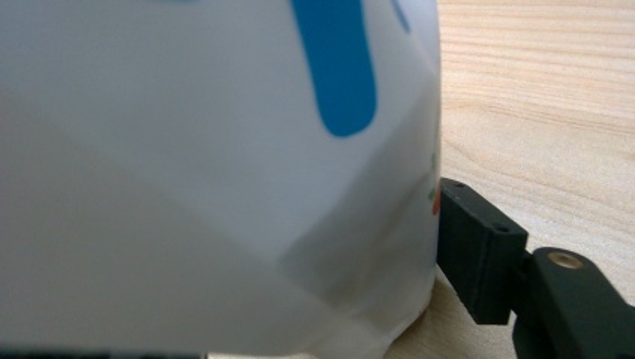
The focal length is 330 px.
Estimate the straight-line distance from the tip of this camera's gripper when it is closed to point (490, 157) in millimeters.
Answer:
63

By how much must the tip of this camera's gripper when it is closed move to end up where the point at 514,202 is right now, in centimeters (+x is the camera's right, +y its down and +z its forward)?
(6.2, 0.2, 0.3)

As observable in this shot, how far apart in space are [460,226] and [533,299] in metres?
0.02

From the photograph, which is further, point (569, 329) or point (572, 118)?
point (572, 118)

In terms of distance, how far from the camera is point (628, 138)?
11.7 centimetres

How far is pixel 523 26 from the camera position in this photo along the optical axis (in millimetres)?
159

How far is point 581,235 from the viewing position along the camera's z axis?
10.4 centimetres

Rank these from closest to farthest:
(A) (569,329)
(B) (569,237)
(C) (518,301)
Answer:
(A) (569,329), (C) (518,301), (B) (569,237)

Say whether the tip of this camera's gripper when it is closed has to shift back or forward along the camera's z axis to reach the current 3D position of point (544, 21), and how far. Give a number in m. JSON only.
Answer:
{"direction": "forward", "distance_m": 0.045}

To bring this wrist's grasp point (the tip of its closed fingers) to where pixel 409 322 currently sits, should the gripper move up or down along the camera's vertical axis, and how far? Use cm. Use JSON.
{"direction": "down", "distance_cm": 3.7}

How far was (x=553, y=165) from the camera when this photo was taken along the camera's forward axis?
0.12 meters

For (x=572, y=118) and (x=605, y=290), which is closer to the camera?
(x=605, y=290)

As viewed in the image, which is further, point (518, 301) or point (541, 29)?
point (541, 29)

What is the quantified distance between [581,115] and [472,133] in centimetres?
4.0

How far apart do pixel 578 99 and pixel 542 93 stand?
0.01 meters

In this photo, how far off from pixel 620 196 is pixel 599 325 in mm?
82

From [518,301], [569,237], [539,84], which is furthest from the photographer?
[539,84]

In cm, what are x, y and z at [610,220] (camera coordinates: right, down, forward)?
(9.5, 1.3, 10.4)

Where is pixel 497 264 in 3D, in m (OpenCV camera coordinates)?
(0.040, 0.019, 0.071)

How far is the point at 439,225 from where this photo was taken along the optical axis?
92 mm

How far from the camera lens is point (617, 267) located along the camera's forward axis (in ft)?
0.32

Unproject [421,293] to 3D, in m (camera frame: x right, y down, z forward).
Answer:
(0.030, 0.033, 0.093)

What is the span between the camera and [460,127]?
138mm

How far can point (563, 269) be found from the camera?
6.3 cm

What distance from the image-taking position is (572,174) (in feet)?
0.38

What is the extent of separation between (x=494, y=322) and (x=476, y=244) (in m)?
0.02
